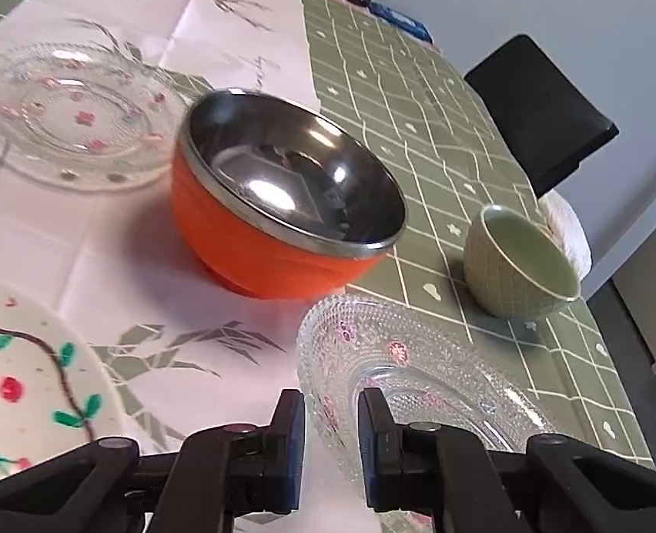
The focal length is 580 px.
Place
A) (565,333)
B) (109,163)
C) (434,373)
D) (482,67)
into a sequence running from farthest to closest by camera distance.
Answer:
(482,67) > (565,333) > (109,163) > (434,373)

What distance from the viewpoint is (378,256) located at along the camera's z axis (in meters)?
0.277

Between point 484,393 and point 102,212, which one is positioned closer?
point 484,393

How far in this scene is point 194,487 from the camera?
0.267ft

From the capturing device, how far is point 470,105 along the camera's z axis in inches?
32.98

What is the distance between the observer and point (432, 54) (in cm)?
98.2

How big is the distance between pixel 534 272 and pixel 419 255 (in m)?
0.100

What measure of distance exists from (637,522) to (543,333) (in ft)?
1.311

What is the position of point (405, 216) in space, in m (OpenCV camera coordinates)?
(0.041, -0.027, 0.303)

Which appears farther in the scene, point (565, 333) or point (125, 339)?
point (565, 333)

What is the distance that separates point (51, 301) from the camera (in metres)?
0.239

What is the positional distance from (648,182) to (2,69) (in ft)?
5.071

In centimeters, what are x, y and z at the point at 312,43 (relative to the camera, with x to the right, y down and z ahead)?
(-2.0, -27.8, 68.1)

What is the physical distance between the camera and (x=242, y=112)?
1.034ft

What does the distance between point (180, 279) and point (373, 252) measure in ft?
0.332

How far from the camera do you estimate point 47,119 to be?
0.326m

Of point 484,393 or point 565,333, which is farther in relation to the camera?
point 565,333

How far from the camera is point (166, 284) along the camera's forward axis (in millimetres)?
284

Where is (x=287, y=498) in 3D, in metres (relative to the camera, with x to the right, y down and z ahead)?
(-0.008, 0.044, 0.102)

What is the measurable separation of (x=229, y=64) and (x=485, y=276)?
30.4 centimetres

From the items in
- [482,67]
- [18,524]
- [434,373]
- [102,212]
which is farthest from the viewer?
[482,67]

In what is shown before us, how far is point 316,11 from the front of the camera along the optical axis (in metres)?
0.816

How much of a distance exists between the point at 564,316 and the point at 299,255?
0.317 m
